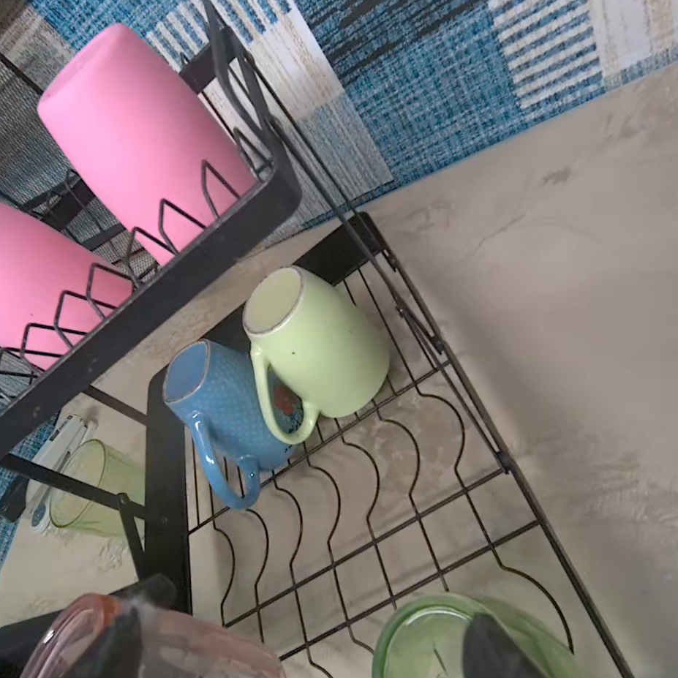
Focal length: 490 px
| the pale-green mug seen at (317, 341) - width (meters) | 0.093 |
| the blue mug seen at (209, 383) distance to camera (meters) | 0.370 |
